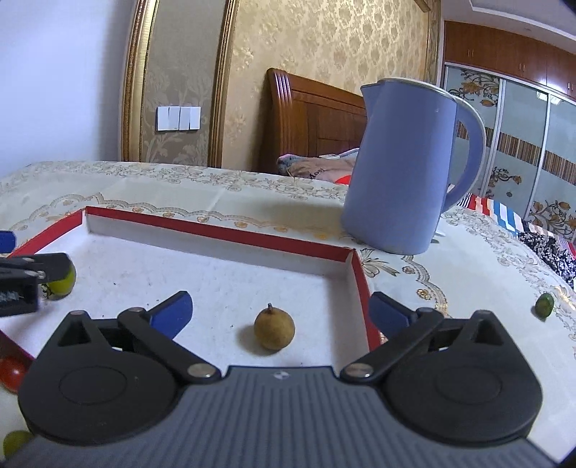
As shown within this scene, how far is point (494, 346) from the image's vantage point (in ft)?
0.171

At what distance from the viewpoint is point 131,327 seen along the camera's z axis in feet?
0.239

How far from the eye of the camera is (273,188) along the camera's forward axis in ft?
1.708

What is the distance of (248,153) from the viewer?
1226 millimetres

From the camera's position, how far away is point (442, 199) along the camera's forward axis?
1.103 feet

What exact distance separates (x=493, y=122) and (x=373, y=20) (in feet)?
7.099

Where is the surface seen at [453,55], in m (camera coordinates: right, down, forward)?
(2.257, -2.253, 2.401)

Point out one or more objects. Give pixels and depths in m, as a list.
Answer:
- brown longan (274, 327): 0.172 m
- blue kettle (407, 162): 0.311 m

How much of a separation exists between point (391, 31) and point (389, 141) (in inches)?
81.18

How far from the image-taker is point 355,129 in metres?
1.548

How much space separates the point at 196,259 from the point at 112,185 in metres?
0.291

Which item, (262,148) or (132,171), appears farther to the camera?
(262,148)

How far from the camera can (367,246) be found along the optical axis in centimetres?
35.2

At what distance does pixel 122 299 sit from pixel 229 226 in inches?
7.00

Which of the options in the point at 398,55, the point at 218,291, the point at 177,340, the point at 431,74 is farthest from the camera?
the point at 431,74

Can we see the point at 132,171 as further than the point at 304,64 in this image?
No

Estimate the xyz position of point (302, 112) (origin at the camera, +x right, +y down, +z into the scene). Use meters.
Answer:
(0.113, -0.565, 1.228)

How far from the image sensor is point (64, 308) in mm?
168
